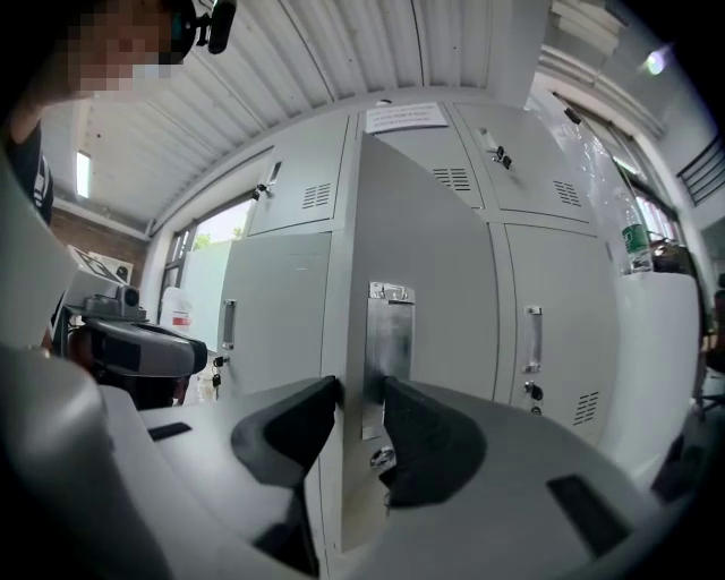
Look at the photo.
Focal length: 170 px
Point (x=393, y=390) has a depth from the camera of 89 mm.
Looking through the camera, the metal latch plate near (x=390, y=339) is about 113 mm away.
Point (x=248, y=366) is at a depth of 297 mm.
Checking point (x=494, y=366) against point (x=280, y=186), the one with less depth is point (x=494, y=366).
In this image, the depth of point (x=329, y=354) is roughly 282 mm.
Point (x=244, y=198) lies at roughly 1624 mm from the camera.
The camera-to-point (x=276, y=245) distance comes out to 334 mm.
